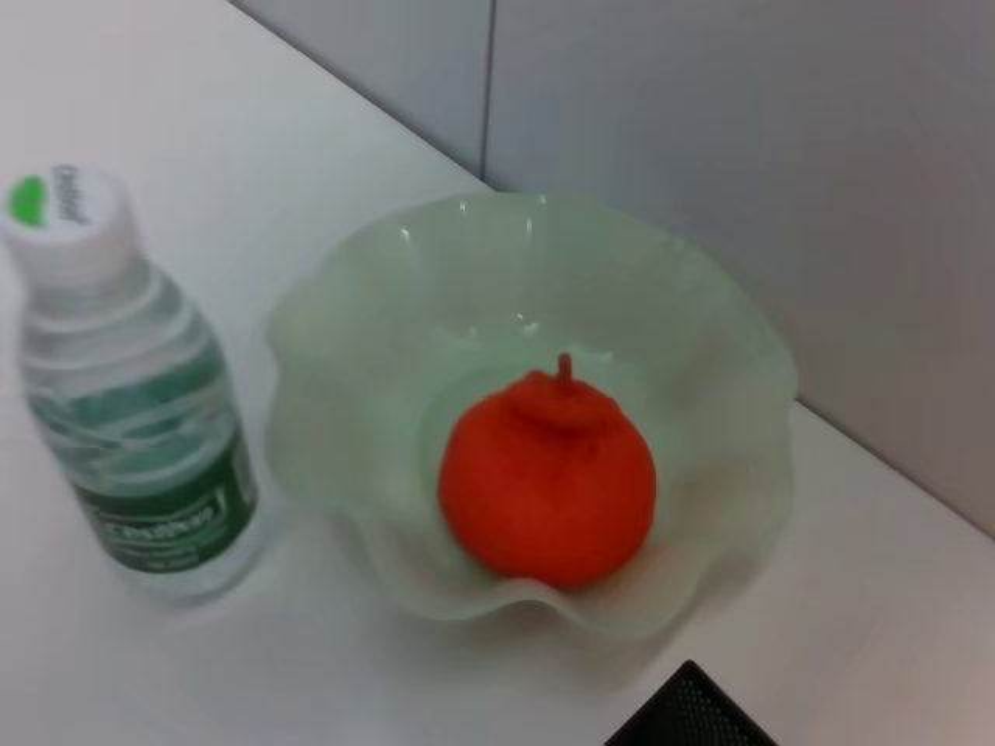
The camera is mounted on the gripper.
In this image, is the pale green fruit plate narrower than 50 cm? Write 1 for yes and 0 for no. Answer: 1
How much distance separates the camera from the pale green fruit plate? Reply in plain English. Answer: Maybe 44.8 cm.
